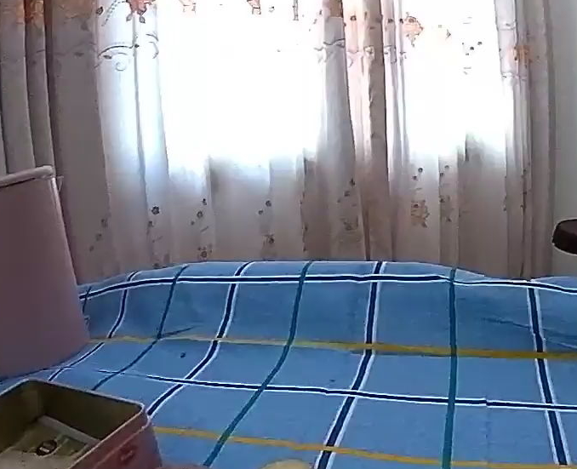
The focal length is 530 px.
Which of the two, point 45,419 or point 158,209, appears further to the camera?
point 158,209

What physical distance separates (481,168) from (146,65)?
1464 mm

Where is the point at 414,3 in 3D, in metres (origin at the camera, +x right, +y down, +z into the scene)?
(0.413, -0.868, 1.749)

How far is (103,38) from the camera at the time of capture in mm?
1156

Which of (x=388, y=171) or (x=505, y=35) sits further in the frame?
(x=505, y=35)

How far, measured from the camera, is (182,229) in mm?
1322

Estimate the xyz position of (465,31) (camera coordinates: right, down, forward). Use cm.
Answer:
(67.4, -87.1, 196.0)

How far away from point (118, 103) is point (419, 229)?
114.1 centimetres

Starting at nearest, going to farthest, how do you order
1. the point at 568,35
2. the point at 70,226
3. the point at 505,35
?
1. the point at 70,226
2. the point at 505,35
3. the point at 568,35

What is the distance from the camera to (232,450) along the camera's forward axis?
329 millimetres

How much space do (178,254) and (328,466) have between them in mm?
1047

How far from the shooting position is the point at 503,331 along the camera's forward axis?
1.412 ft

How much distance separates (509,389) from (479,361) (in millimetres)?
51

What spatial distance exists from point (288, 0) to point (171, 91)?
464 millimetres

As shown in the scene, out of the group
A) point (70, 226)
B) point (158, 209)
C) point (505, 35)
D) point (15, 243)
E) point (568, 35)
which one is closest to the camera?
point (15, 243)

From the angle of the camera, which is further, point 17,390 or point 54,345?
point 54,345

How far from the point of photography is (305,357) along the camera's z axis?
0.466 meters

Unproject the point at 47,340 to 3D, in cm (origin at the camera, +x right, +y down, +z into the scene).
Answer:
(-27.1, 10.1, 53.1)

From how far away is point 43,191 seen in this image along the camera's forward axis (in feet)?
1.748

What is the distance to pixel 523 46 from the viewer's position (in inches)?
85.17

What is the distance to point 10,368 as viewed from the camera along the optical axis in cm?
51.1

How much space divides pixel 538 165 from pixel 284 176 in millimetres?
1428

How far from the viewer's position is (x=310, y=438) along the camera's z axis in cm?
33.3
